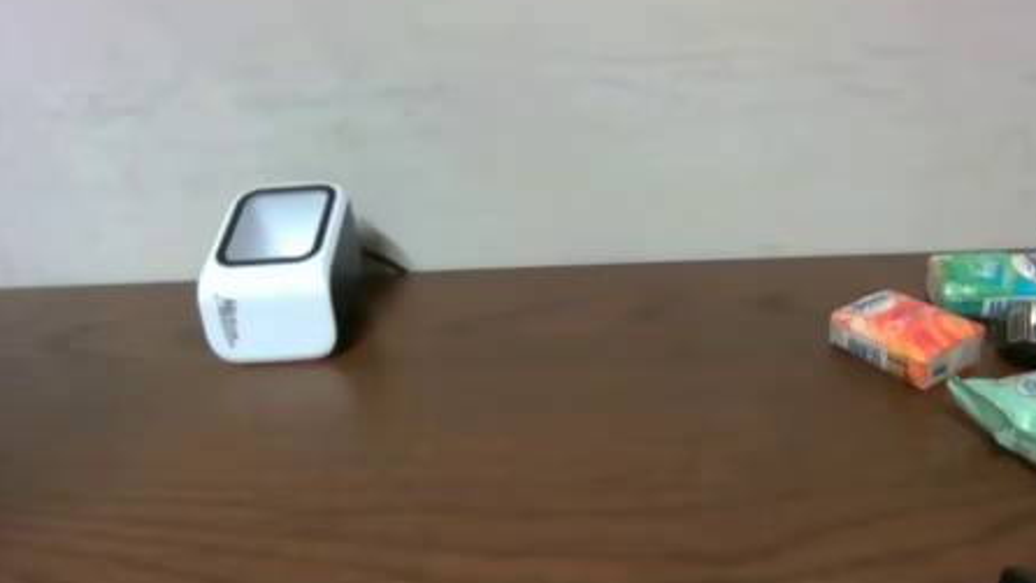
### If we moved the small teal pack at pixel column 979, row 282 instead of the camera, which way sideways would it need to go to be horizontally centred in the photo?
Left.

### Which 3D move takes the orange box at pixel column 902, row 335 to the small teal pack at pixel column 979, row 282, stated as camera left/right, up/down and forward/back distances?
Right: 68 mm, then up: 37 mm, then forward: 46 mm.

